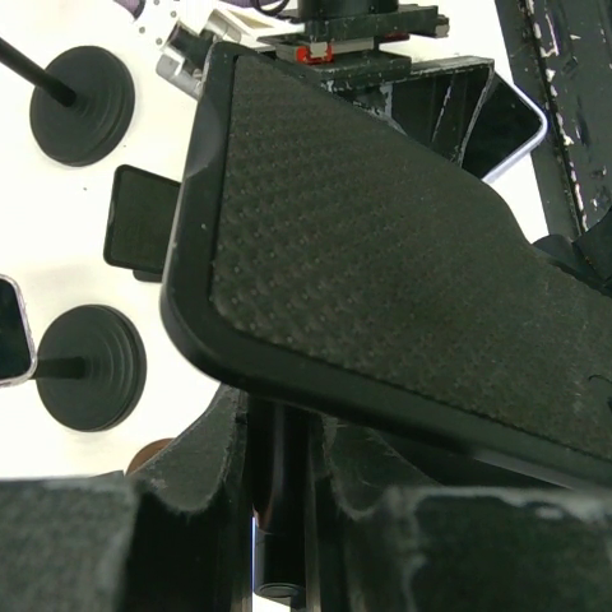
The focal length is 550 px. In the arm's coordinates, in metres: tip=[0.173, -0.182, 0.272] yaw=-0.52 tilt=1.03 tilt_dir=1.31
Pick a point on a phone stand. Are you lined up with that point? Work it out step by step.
Phone stand: at (91, 356)
Going straight down, the gripper lands at: (428, 366)
Offset right in the image ≈ -0.282 m
Offset up in the image ≈ 0.010 m
Image right, in the arm's axes = (cos(yaw), sin(yaw)) = (cos(-0.52), sin(-0.52)) = (0.868, -0.497)
Image up, in the arm's axes = (-sin(yaw), cos(yaw)) = (0.497, 0.868)
Move = offset right * image right + offset up * image up = -0.282 * (0.868, -0.497) + 0.010 * (0.497, 0.868) = (-0.240, 0.149) m
Target = tip + move = (0.173, -0.182) + (-0.240, 0.149) = (-0.067, -0.033) m
Length of the move = sqrt((-0.240)^2 + 0.149^2) = 0.282 m
Lined up (within 0.02 m)? 0.282 >= 0.02, so no
